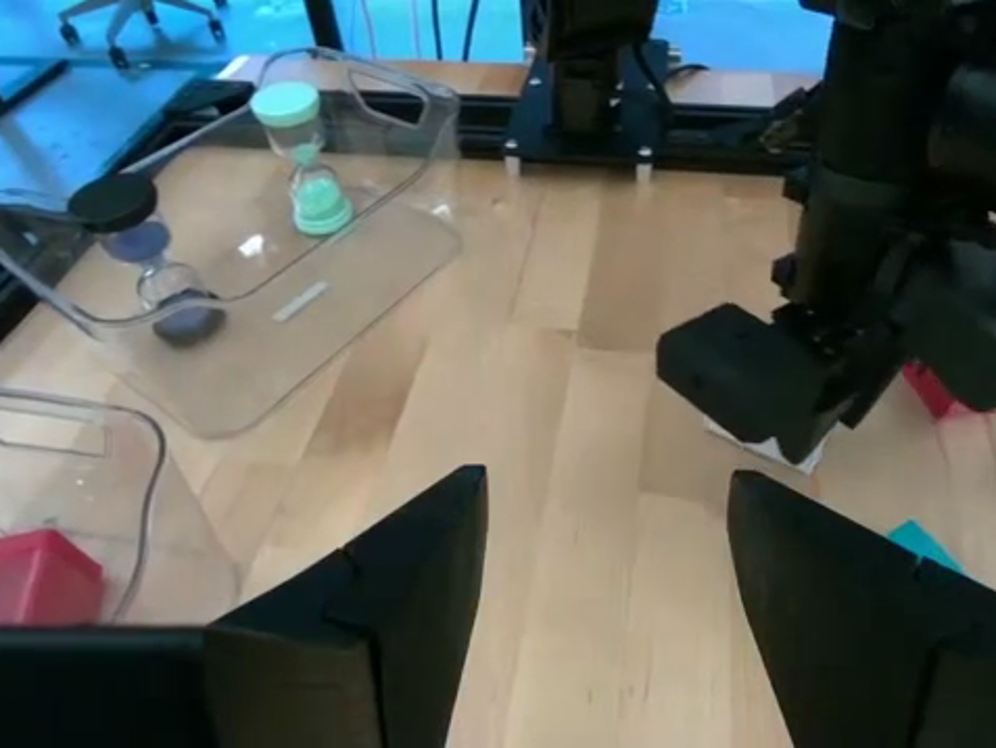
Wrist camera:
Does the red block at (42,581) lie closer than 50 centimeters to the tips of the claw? Yes.
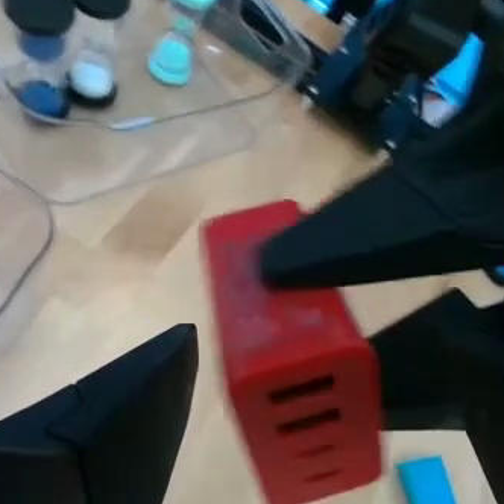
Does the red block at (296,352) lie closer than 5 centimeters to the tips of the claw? Yes.
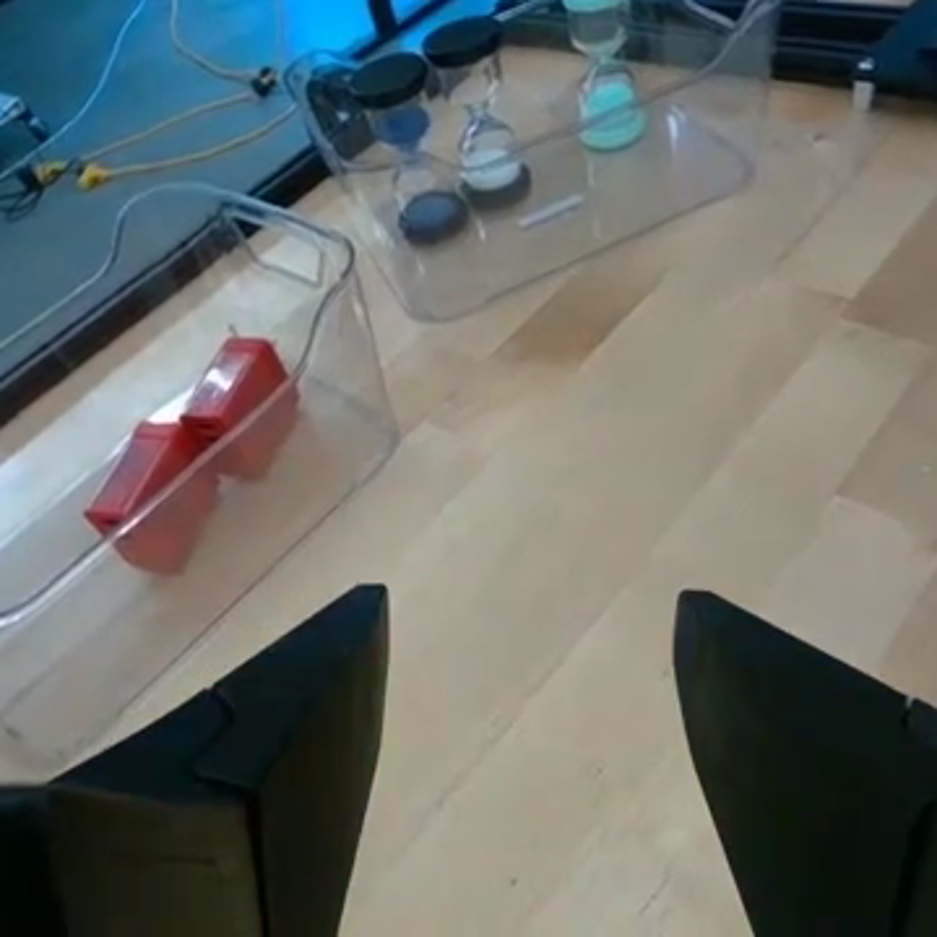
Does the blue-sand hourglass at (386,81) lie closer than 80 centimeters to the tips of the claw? Yes.
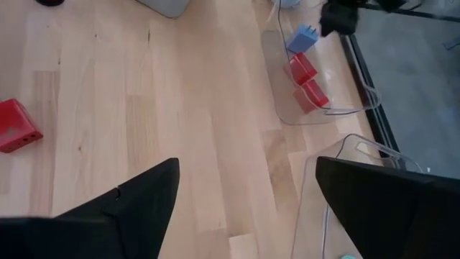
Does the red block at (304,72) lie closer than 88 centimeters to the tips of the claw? Yes.
